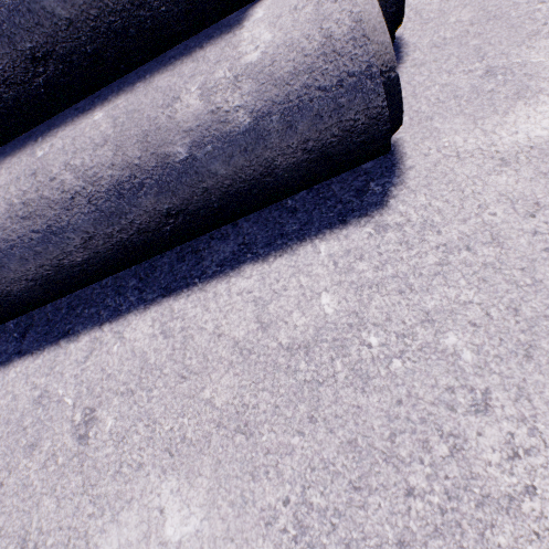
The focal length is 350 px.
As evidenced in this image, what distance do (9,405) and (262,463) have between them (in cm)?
202

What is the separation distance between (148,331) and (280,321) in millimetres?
946

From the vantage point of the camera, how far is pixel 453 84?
2408 mm

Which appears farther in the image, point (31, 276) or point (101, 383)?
point (31, 276)

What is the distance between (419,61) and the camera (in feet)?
8.86

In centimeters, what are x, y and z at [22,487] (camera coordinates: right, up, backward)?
(-146, -125, -211)

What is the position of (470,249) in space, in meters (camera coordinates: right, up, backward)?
(0.99, 0.12, -1.72)

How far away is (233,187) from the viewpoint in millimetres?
2106

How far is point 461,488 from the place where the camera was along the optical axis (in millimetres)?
1233

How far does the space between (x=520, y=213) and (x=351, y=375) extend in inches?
46.1

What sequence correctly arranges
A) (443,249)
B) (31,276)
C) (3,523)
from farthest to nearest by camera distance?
(31,276) → (3,523) → (443,249)

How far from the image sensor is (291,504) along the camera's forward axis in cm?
145

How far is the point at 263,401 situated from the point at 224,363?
0.34 metres

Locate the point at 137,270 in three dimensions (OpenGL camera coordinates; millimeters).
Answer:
(-1028, 25, -2767)

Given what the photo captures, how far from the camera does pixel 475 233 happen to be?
1752mm

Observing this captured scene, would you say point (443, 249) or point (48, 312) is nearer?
point (443, 249)

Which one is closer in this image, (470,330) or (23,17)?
(470,330)

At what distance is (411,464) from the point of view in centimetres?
134

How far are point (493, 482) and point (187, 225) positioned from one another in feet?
6.71

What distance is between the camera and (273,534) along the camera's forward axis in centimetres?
142

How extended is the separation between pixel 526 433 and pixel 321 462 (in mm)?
809

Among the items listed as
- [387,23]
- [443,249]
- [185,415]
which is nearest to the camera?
[443,249]

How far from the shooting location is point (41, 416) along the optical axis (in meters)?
2.36
